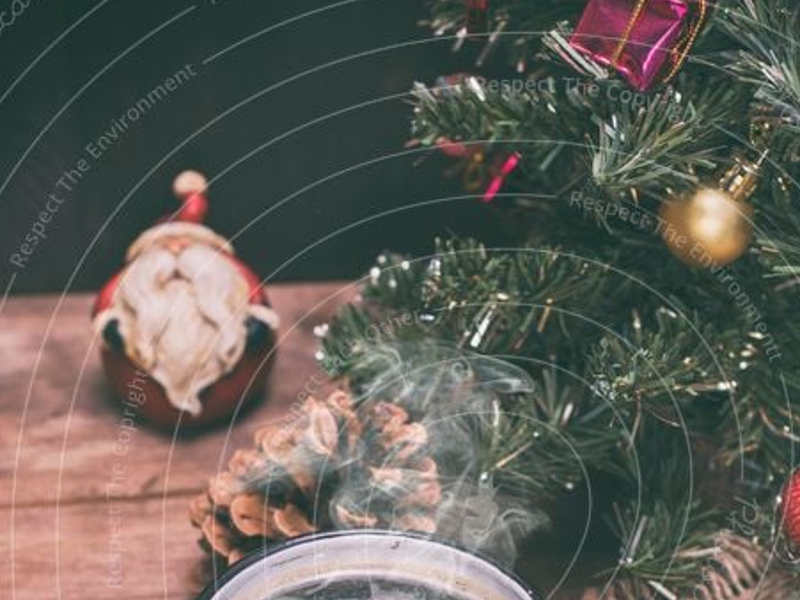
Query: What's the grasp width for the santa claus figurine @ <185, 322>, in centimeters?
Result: About 6 centimeters.
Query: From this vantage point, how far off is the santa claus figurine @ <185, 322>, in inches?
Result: I'd estimate 29 inches.
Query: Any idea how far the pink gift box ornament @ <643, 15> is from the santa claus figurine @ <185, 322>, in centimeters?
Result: That's roughly 20 centimeters.
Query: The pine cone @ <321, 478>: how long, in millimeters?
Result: Probably 68 millimeters.
